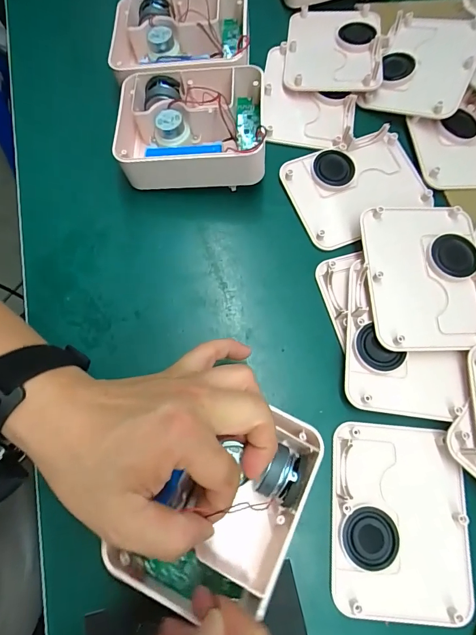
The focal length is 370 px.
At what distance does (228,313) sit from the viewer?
12.54 inches

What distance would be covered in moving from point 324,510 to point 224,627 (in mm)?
120

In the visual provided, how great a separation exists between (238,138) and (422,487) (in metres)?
0.319

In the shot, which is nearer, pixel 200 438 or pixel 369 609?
pixel 200 438

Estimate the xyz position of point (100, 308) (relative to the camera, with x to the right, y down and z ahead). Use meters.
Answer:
(-0.115, -0.008, 0.314)

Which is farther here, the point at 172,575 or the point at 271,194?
the point at 271,194

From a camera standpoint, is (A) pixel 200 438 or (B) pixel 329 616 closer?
(A) pixel 200 438

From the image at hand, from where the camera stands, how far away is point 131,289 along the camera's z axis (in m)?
0.322

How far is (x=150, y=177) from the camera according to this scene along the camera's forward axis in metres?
0.327

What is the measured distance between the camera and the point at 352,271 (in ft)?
1.056

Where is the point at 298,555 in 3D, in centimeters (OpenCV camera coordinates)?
(4.3, 16.9, 26.6)

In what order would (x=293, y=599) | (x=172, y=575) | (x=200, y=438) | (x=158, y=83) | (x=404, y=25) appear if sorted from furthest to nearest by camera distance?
(x=404, y=25)
(x=158, y=83)
(x=293, y=599)
(x=172, y=575)
(x=200, y=438)

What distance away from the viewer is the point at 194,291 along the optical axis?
324mm

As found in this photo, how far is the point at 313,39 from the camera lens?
412 mm

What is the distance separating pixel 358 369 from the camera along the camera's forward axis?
0.961ft

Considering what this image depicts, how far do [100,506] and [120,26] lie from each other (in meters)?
0.407

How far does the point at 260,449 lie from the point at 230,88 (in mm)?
312

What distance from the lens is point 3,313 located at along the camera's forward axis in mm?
239

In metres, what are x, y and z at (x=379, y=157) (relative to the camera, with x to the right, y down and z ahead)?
(0.139, -0.156, 0.366)

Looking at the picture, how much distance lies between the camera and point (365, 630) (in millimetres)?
252

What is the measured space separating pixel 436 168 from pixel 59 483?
0.388 meters

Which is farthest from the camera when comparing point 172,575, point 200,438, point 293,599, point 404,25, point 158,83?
point 404,25

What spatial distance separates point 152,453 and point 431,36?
50.3 cm
